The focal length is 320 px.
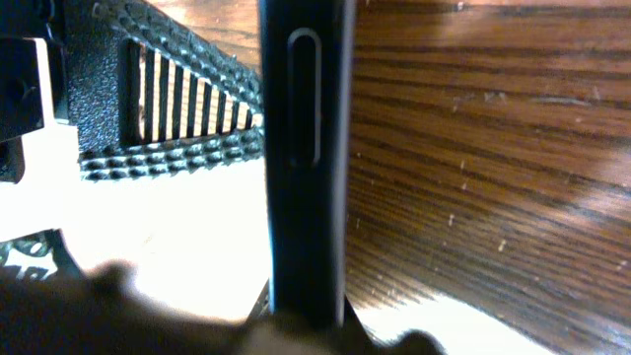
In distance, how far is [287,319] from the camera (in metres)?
0.066

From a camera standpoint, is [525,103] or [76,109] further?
[76,109]

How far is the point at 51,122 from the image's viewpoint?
0.098 meters

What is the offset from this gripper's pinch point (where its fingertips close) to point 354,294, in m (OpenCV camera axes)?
(0.015, 0.008, 0.021)

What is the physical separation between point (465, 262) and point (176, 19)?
15.5 centimetres

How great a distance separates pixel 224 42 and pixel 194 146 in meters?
0.051

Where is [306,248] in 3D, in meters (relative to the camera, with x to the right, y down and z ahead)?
(-0.001, 0.015, 0.067)

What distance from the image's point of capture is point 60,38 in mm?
89

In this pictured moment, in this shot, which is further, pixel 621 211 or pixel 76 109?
pixel 76 109

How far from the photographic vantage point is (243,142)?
103mm

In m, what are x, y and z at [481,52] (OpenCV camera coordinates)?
(0.037, -0.027, 0.069)

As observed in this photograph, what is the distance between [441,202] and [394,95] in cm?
3.1

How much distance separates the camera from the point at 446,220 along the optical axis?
8.5 centimetres

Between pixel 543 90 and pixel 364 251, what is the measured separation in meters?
0.068

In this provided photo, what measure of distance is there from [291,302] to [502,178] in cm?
5.5

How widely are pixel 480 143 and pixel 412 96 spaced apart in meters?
0.020

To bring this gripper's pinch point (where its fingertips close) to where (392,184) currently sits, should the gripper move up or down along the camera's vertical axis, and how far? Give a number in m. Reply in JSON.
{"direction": "up", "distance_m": 0.032}

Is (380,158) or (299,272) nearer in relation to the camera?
(299,272)

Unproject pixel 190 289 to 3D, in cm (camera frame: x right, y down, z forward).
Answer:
(-8.9, 8.3, 23.3)

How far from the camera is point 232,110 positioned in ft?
0.336

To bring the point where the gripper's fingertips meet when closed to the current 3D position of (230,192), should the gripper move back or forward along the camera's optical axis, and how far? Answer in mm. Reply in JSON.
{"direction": "forward", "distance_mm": 62}

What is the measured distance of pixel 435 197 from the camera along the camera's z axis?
8.5 centimetres

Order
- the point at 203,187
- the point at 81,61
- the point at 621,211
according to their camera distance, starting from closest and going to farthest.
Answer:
the point at 621,211 < the point at 81,61 < the point at 203,187

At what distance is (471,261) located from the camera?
0.272ft

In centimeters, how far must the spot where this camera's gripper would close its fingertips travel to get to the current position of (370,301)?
2.8

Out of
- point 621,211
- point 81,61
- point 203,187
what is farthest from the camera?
point 203,187

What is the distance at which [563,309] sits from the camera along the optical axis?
0.234ft
